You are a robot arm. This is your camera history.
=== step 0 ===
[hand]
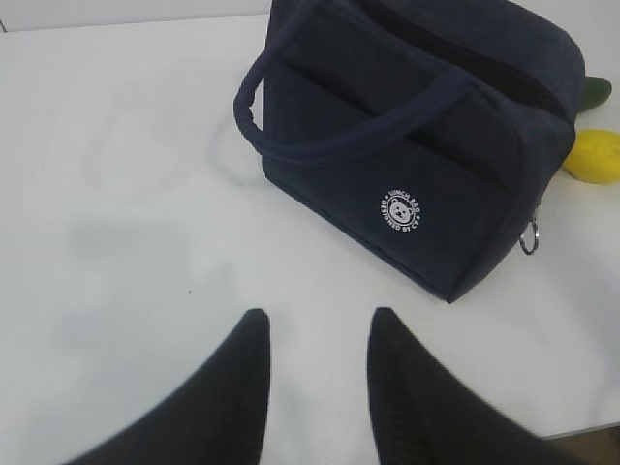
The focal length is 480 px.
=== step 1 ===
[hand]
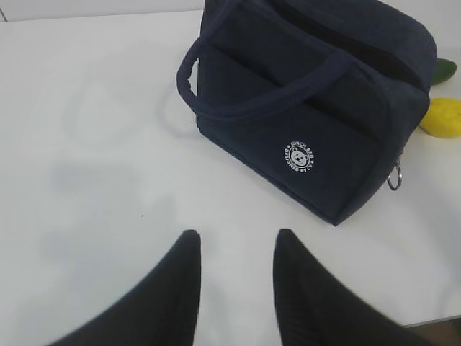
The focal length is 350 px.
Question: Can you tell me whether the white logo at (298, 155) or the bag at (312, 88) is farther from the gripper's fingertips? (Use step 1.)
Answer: white logo

